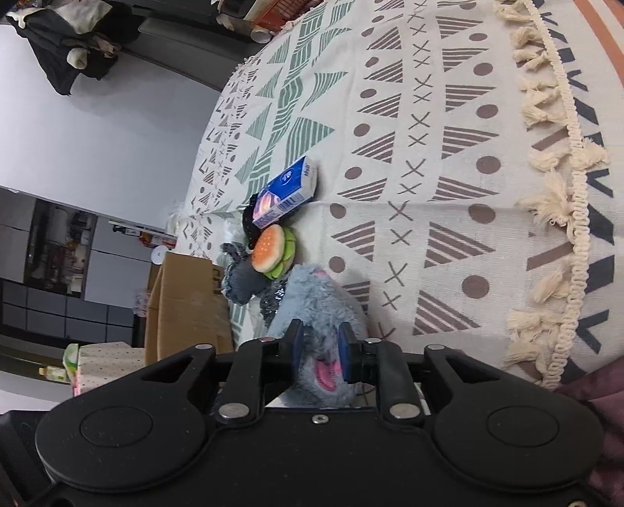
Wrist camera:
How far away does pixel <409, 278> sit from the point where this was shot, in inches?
8 in from the camera.
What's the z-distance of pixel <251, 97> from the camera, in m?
Somewhere near 0.49 m.
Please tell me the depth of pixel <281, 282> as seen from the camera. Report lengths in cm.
It's 27 cm away.
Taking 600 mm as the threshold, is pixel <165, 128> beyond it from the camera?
Yes.
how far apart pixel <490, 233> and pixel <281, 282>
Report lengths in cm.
Around 18 cm, point to point.
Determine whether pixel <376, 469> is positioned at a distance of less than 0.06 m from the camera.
Yes.
